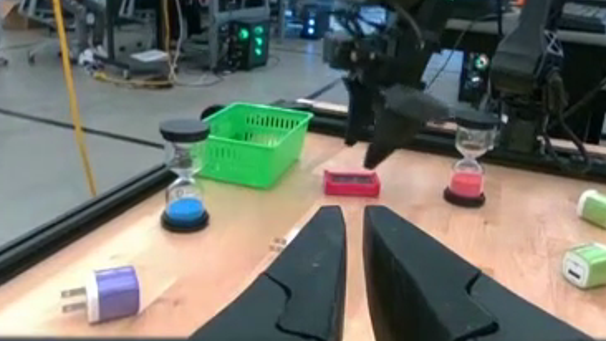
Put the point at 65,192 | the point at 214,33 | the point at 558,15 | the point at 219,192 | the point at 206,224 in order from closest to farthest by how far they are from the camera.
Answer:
1. the point at 206,224
2. the point at 219,192
3. the point at 558,15
4. the point at 65,192
5. the point at 214,33

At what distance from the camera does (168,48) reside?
169.64 inches

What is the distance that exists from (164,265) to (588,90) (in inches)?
34.16

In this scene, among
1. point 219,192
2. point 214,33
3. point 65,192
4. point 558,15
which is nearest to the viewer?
point 219,192

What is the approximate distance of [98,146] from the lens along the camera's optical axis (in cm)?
288.2

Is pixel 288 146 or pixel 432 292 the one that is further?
pixel 288 146

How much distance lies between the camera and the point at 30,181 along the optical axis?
7.934 feet

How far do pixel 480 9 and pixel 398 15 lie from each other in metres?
0.720

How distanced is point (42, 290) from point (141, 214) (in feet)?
0.454

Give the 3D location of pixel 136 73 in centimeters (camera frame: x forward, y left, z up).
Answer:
(411.3, 129.4, 75.5)

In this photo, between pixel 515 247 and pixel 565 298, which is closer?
pixel 565 298

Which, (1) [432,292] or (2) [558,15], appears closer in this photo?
(1) [432,292]

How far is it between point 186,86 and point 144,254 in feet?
12.238

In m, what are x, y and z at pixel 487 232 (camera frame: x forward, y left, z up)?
(0.545, -0.185, -0.062)

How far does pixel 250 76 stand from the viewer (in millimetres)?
4419

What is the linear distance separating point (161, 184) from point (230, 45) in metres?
4.018

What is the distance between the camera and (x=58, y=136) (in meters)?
2.997

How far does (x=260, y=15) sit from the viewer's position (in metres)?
4.511

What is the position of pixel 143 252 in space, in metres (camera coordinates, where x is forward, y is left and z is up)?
(0.468, 0.138, -0.070)

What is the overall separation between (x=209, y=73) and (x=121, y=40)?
2.458 feet

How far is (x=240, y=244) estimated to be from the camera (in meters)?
0.494

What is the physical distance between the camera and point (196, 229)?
509 mm

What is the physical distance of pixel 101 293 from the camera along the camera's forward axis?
369 millimetres
